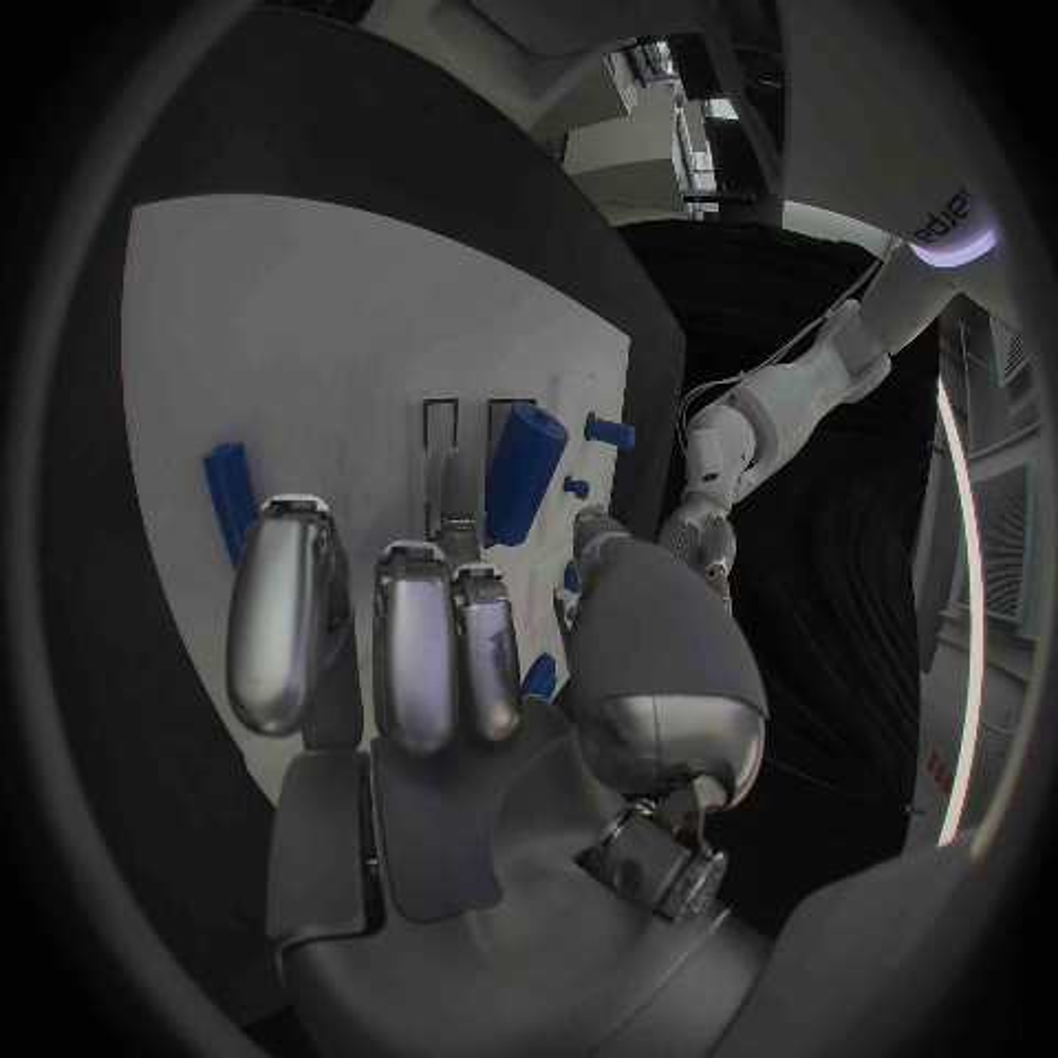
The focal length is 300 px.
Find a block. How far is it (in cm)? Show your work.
Pixel: (519, 468)
Edge pixels: (490, 465), (547, 488)
Size in the image = sqrt((547 - 490)**2 + (488 - 465)**2) = 61 px
Actual size ~ 3.1 cm
Distance from the camera = focal length * actual size / size in the image = 300 * 3.1 / 61 = 15.2 cm
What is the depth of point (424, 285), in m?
0.114
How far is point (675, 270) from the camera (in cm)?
102.3
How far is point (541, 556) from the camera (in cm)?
24.9
